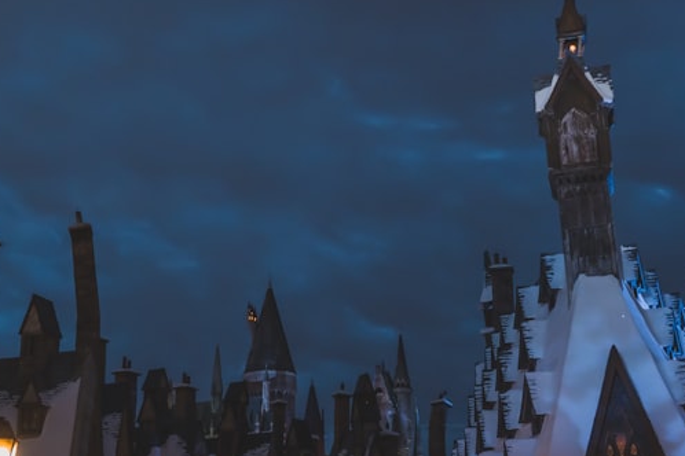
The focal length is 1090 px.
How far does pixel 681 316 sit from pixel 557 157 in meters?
8.40

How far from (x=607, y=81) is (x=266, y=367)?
3754 cm

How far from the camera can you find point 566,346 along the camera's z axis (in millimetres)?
39434

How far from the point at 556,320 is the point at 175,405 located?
19741 millimetres

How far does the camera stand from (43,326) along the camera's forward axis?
3409 centimetres

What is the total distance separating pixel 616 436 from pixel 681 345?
5.73 m

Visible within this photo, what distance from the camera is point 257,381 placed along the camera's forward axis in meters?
77.5

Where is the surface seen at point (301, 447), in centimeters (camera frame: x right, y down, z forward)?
(-224, 1217, 5994)

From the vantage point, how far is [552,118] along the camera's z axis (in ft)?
157

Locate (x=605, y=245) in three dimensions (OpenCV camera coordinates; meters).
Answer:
(10.25, 0.71, 43.29)

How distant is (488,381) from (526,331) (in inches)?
317

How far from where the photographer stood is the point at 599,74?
4918cm

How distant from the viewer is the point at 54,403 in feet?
108

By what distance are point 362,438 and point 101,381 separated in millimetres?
26932

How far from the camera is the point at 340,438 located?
200 ft

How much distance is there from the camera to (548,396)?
39258mm

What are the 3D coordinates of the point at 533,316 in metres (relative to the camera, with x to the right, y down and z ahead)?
(7.79, 3.66, 45.09)

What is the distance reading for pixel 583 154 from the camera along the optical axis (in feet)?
153
